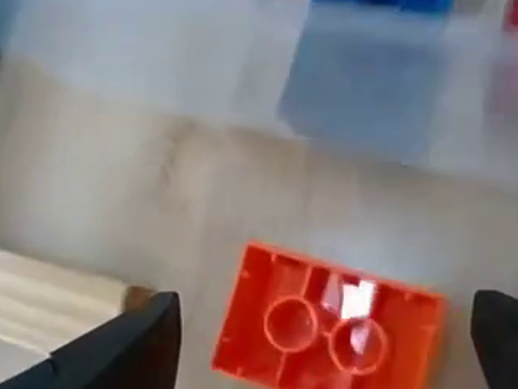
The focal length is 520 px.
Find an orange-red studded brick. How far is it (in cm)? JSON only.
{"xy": [325, 338], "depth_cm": 12.3}
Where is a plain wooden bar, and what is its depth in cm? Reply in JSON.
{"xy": [18, 288], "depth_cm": 15.3}
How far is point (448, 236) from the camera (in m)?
0.135
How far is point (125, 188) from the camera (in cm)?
16.4
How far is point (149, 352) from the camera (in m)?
0.087
